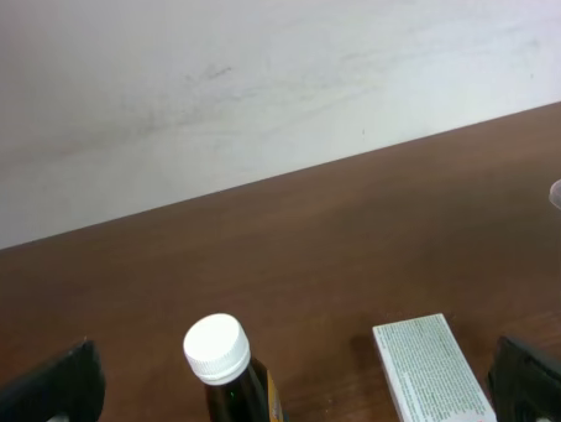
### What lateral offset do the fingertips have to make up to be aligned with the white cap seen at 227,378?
Approximately 3.1 centimeters left.

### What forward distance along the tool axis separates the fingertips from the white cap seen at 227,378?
The white cap seen at 227,378 is 5.5 centimeters ahead.

